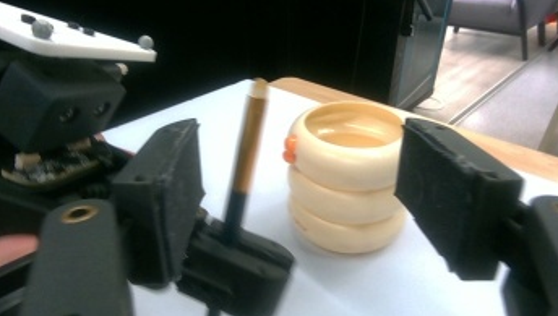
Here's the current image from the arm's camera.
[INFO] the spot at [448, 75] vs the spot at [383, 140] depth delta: 91.8 in
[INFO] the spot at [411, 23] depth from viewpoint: 58.5 in
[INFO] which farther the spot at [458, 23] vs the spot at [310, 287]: the spot at [458, 23]
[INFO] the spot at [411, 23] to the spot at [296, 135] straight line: 57.0 in
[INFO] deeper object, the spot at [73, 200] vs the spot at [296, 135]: the spot at [296, 135]
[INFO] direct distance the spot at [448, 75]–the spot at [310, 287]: 108.8 in
